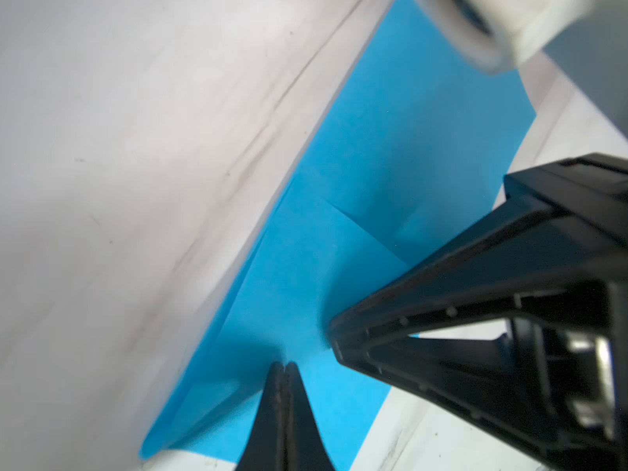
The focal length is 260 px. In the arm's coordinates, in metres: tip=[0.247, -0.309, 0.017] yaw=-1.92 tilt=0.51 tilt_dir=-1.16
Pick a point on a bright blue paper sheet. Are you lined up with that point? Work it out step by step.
Bright blue paper sheet: pixel (400, 142)
Where the gripper would land: (273, 367)
Gap right in the picture ≈ 0.057 m
Gap up in the picture ≈ 0.081 m
Picture right, in the arm's axes = (cos(yaw), sin(yaw)) = (cos(-1.92), sin(-1.92)) = (-0.342, -0.940)
Picture up, in the arm's axes = (-sin(yaw), cos(yaw)) = (0.940, -0.342)
Move = gap right × picture right + gap up × picture up = 0.057 × (-0.342, -0.940) + 0.081 × (0.940, -0.342) = (0.057, -0.081) m
Goal = tip + move = (0.247, -0.309) + (0.057, -0.081) = (0.304, -0.390) m
Distance to move = √(0.057² + (-0.081)²) = 0.099 m
Lined up (within 0.02 m)? 0.099 ≥ 0.02, so no
